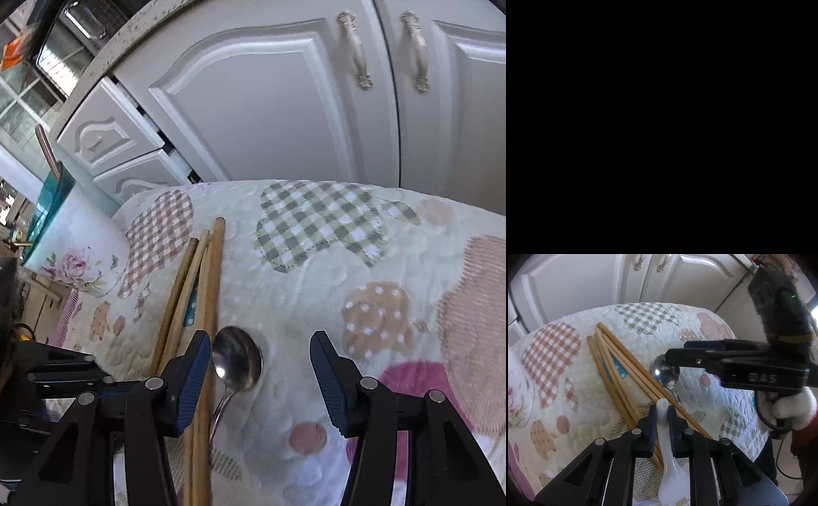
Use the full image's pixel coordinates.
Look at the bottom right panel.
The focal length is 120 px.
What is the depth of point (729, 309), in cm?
46.1
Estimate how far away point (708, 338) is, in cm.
21.8
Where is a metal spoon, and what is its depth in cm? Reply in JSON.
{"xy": [663, 376], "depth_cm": 13.9}
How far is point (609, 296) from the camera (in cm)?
28.4
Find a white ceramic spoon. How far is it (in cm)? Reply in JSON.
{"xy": [670, 477], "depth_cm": 10.3}
